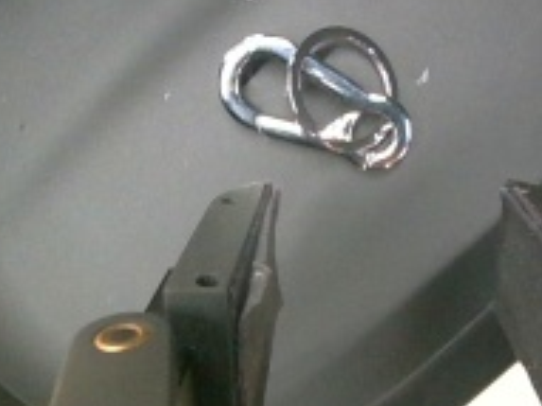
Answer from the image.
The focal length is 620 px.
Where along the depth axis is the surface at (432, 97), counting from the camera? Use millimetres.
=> 153 mm.
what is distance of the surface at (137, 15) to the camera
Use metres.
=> 0.157 m.
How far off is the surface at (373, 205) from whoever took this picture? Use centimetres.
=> 15.5 cm.
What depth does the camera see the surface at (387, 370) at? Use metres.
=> 0.157 m.
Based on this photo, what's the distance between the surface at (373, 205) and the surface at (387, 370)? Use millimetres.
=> 43 mm.
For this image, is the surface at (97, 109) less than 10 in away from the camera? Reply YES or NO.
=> YES.
